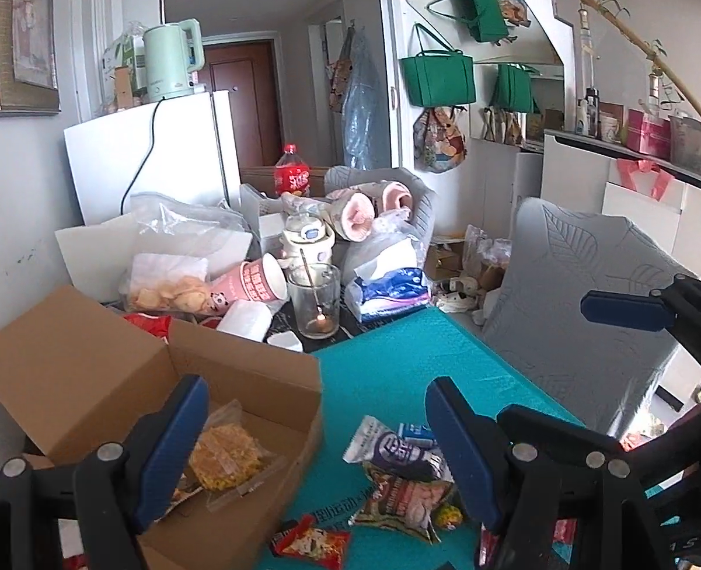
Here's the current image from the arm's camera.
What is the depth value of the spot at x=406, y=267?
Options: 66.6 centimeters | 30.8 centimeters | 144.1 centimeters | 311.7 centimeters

66.6 centimeters

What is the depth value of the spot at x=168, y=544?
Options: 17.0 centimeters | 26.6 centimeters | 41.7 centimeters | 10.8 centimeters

26.6 centimeters

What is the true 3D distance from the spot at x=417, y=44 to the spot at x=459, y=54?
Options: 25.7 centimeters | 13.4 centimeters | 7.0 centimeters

25.7 centimeters

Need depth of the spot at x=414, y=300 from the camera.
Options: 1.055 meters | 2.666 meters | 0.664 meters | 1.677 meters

0.664 meters

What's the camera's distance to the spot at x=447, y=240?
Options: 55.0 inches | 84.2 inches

84.2 inches

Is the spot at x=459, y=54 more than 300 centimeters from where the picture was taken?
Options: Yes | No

No

